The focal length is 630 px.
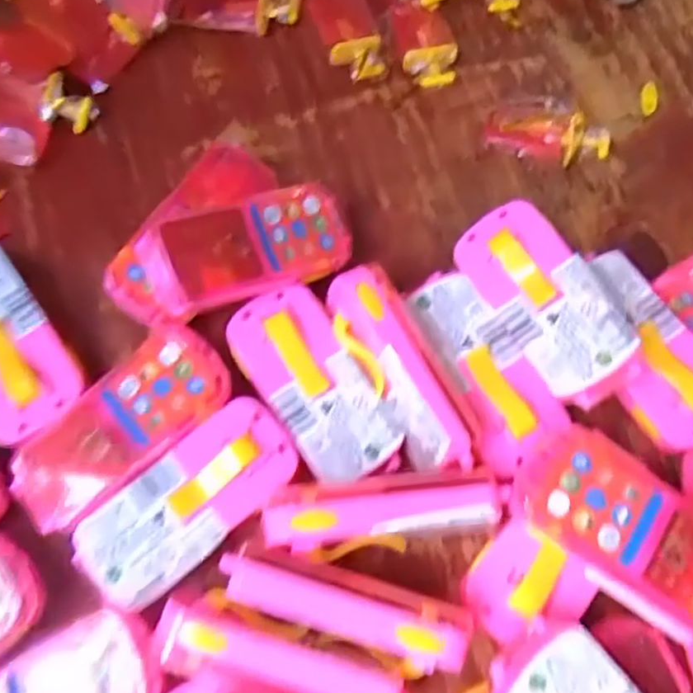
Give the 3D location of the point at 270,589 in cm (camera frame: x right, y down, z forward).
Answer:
(-3.0, 9.4, 24.5)

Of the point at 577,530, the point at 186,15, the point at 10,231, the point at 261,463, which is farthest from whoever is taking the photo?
the point at 186,15

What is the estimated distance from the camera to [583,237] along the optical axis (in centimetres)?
34.5

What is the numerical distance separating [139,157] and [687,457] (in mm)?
320

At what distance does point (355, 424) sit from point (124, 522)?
109 millimetres

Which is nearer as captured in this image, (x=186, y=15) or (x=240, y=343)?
(x=240, y=343)

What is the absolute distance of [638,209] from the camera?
1.138 ft

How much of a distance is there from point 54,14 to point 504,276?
27.7 cm

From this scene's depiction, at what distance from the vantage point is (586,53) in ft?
1.229

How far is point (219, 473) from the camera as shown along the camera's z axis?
0.904 ft

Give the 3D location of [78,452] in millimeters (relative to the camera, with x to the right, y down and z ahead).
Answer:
(-118, 47, 278)

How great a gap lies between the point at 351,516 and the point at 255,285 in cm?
11.1

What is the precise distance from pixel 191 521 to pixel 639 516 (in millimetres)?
185

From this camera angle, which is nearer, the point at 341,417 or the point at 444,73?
the point at 341,417

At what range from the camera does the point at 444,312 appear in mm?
305

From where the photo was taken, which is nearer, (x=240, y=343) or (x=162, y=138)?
(x=240, y=343)

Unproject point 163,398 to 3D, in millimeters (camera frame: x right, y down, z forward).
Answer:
(-82, 23, 283)

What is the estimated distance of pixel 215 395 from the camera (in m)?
0.286

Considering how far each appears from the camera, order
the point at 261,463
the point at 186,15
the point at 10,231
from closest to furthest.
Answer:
the point at 261,463 → the point at 10,231 → the point at 186,15

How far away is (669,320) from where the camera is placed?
0.306 metres

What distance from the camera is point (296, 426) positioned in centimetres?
28.7

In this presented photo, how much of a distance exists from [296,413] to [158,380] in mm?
64

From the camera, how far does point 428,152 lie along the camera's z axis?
35.0 centimetres
